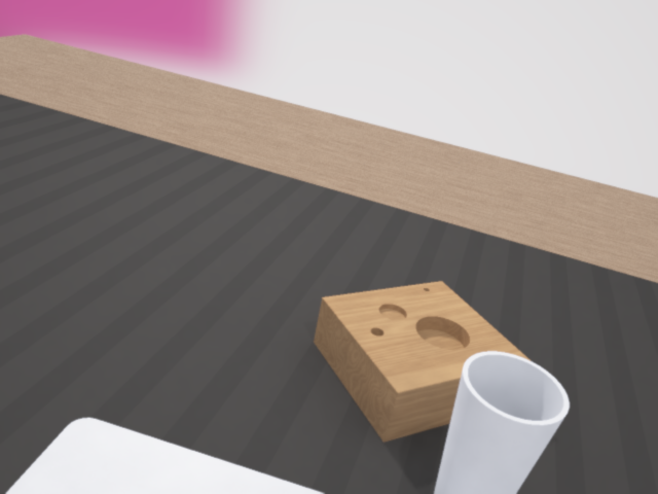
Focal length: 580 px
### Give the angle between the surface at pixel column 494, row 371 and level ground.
~85°

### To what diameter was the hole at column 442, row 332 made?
~49mm

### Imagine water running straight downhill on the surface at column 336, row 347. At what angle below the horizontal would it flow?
~90°

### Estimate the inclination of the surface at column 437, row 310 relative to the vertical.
~90°

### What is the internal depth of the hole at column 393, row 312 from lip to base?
~6mm

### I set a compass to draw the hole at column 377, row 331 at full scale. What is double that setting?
~12mm

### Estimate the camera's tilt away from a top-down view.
~63°

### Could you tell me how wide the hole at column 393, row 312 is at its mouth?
~26mm

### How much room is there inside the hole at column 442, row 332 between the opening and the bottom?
~15mm

